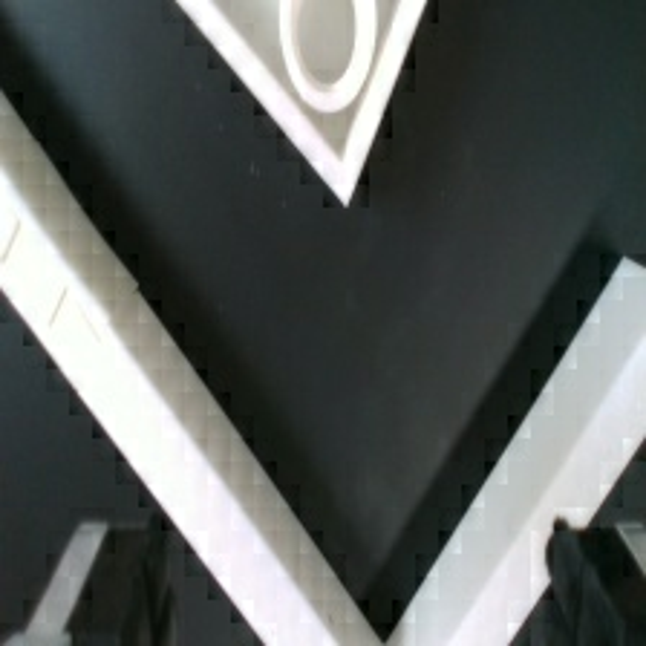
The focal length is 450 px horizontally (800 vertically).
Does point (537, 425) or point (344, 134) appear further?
point (537, 425)

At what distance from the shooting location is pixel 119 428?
174 millimetres

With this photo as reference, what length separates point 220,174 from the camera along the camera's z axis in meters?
0.187

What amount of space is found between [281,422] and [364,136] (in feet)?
0.276

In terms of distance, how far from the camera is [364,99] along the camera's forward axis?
16.0 cm

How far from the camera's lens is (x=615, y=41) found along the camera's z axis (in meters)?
0.188

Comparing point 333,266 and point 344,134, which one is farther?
point 333,266

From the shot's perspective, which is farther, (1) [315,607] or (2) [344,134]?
(1) [315,607]

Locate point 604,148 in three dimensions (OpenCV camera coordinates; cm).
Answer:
(11.7, -4.0, 19.4)

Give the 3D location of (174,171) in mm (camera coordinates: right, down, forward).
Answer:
(-62, -34, 186)

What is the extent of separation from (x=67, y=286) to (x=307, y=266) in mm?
90

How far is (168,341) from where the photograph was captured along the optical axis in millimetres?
193

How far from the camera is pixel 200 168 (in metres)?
0.186

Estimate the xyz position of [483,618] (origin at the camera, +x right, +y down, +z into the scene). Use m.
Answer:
(0.065, 0.071, 0.192)

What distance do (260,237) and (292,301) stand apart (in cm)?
2.0

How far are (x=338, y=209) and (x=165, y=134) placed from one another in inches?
2.84

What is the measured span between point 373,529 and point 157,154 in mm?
134

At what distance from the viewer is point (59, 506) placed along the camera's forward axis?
0.676 ft

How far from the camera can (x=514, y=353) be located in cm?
20.5

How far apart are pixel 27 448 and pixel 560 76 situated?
245mm

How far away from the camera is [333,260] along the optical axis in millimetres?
195
